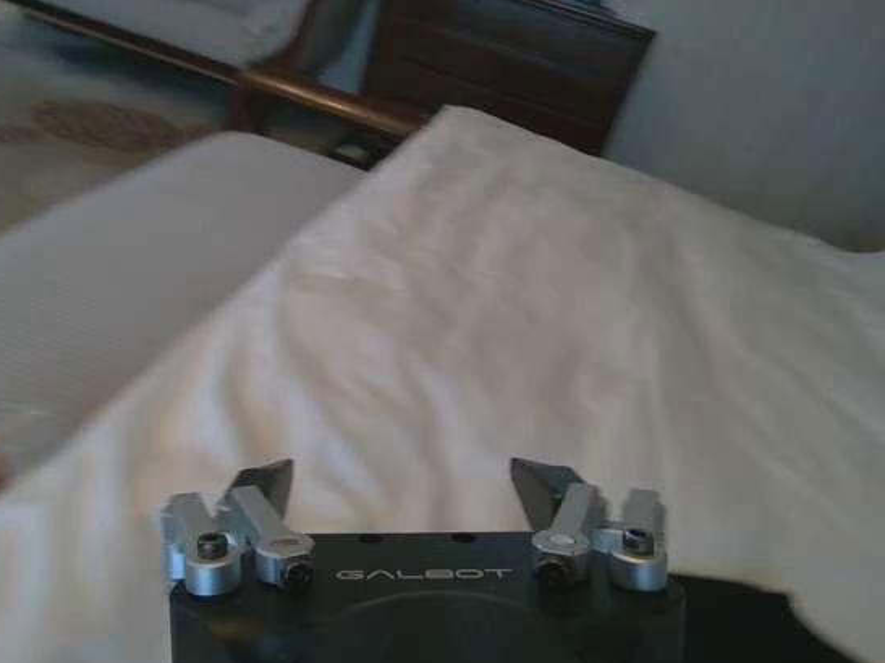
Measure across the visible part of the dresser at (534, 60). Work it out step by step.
Actual span ≈ 106.7 cm
Opposite edges: (379, 22), (630, 85)
Apparent span = sqrt((630 - 379)^2 + (85 - 22)^2) = 259 px
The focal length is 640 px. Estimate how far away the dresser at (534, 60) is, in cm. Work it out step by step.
Depth = focal length * actual span / apparent span = 640 * 106.7 / 259 = 263.7 cm
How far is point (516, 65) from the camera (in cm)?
262.8
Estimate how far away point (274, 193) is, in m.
1.237
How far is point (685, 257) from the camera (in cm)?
98.1
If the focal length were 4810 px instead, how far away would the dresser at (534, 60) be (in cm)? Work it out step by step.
Depth = focal length * actual span / apparent span = 4810 * 106.7 / 259 = 1981.6 cm
